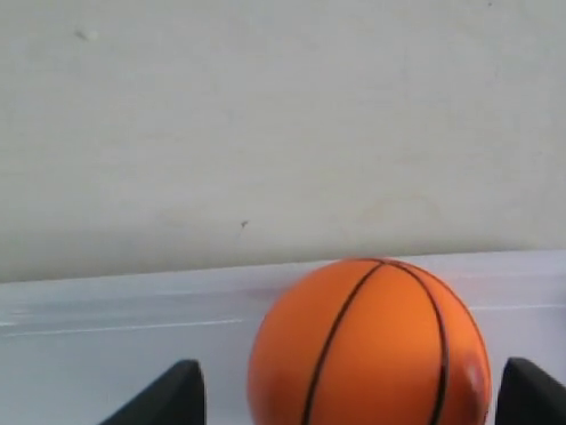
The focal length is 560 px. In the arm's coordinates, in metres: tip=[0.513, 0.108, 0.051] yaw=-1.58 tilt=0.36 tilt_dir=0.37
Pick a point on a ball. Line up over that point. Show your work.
Ball: pixel (370, 383)
Spot straight below the gripper: (351, 400)
Offset right in the picture ≈ 0.004 m
Offset up in the picture ≈ 0.005 m
Picture right, in the arm's axes = (cos(yaw), sin(yaw)) = (cos(-1.58), sin(-1.58)) = (-0.009, -1.000)
Picture up, in the arm's axes = (-sin(yaw), cos(yaw)) = (1.000, -0.009)
Move = offset right · picture right + offset up · picture up = 0.004 · (-0.009, -1.000) + 0.005 · (1.000, -0.009) = (0.005, -0.004) m
Target = tip + move = (0.513, 0.108) + (0.005, -0.004) = (0.518, 0.104) m
Distance to move = √(0.005² + (-0.004)²) = 0.006 m
Lined up before the move (within 0.02 m)? 0.006 < 0.02, so yes
